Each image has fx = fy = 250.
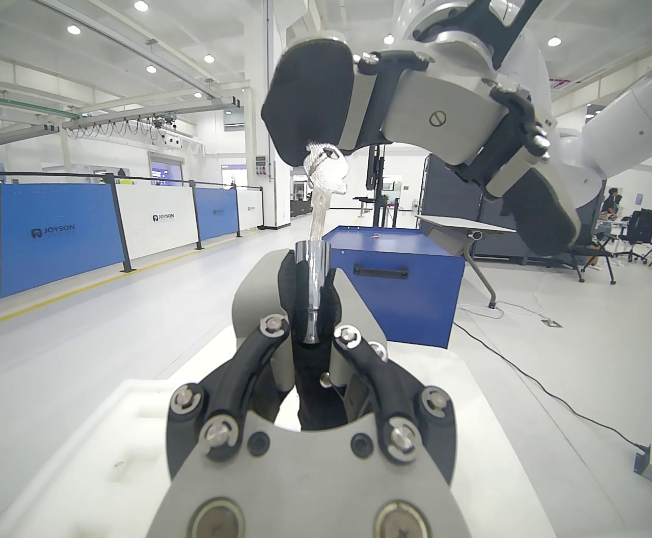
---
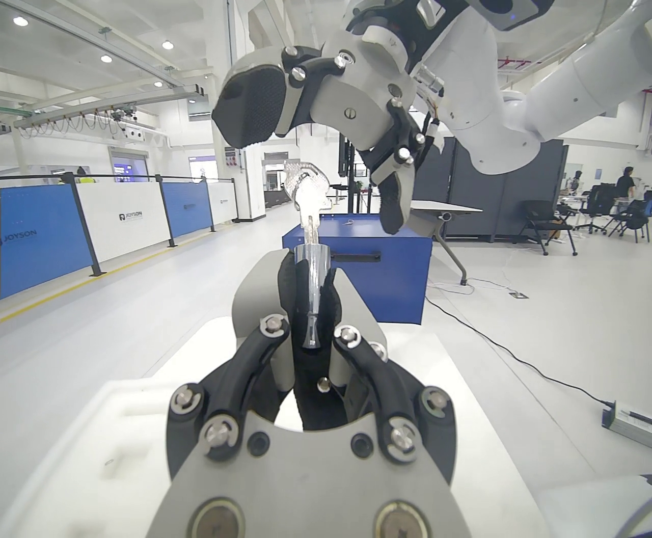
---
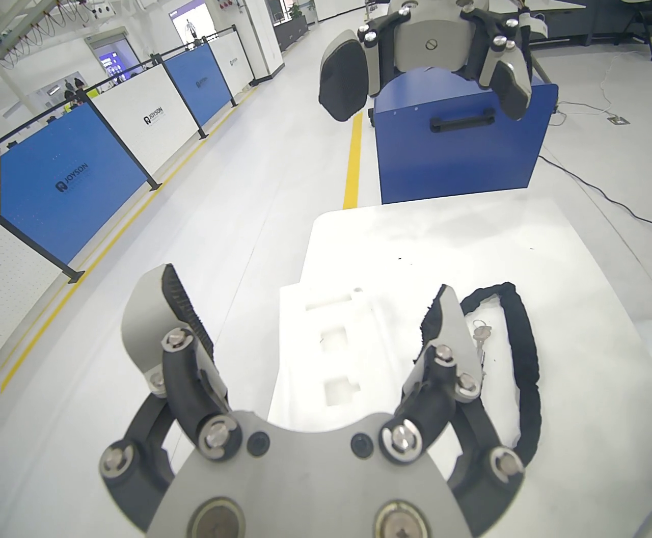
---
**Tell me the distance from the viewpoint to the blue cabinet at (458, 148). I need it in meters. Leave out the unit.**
0.607

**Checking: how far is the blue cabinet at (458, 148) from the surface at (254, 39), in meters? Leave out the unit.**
6.052

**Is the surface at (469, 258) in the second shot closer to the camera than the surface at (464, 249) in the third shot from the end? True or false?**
false

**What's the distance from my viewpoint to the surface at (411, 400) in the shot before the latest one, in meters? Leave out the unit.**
0.074

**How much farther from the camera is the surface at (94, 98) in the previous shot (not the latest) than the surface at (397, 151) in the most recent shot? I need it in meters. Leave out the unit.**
3.956

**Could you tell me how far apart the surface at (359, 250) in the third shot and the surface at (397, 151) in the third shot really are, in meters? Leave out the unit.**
0.300

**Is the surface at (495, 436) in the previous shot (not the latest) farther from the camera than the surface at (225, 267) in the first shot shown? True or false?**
false

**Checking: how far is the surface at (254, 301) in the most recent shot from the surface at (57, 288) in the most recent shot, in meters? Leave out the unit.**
2.150

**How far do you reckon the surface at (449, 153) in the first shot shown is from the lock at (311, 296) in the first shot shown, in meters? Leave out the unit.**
0.117

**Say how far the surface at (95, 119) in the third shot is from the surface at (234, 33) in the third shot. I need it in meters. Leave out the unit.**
3.741

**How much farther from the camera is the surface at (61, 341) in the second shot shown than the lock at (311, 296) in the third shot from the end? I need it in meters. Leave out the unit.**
1.468

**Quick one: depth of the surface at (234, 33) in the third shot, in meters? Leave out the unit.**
4.411

